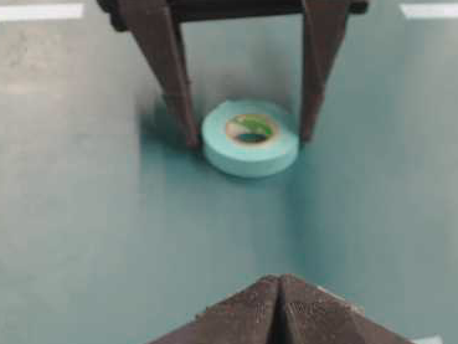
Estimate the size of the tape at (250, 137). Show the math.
True span ≈ 5.0 cm
Opposite edges: (204, 139), (298, 139)
Apparent span = 298 - 204 = 94 px
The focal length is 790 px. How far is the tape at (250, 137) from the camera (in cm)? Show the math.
Distance = focal length * true span / apparent span = 790 * 5.0 / 94 = 42.0 cm
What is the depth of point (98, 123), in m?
0.439
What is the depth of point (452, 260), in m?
0.382
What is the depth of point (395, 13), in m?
0.531
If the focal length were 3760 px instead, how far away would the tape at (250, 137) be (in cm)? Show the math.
Distance = focal length * true span / apparent span = 3760 * 5.0 / 94 = 200.0 cm
